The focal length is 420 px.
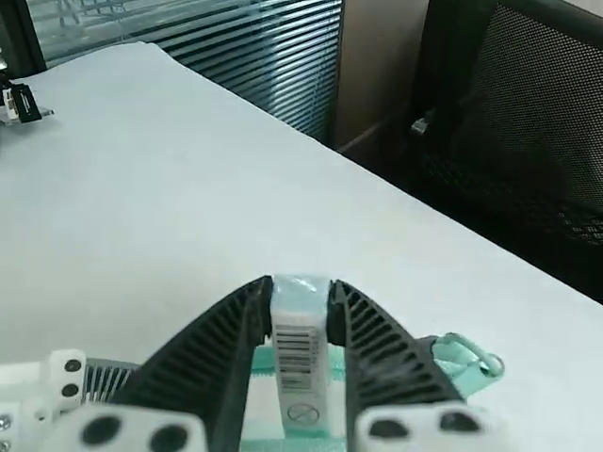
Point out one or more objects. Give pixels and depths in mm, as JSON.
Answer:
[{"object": "white labelled stationery stick", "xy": [297, 353], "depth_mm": 130}]

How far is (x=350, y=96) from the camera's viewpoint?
133.3 centimetres

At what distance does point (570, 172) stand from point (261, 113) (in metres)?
0.512

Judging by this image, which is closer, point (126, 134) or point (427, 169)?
point (126, 134)

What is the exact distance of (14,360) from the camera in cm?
32.9

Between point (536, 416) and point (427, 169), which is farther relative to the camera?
point (427, 169)

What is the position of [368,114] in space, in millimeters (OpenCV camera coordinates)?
(189, -375, 1423)

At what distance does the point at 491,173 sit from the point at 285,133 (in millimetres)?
443

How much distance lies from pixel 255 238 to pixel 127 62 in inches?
15.34

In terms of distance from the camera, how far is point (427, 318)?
0.405 m

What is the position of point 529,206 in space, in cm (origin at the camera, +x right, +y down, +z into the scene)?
(40.1, -3.6, 78.7)

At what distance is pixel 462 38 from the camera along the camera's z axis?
2.366 feet

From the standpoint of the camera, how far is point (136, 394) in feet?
0.273

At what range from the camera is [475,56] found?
72.1 cm

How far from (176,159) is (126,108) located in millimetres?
124

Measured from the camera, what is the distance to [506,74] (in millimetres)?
694

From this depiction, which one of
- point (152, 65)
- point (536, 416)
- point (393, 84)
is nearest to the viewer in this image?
point (536, 416)

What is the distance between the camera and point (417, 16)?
120.5 cm
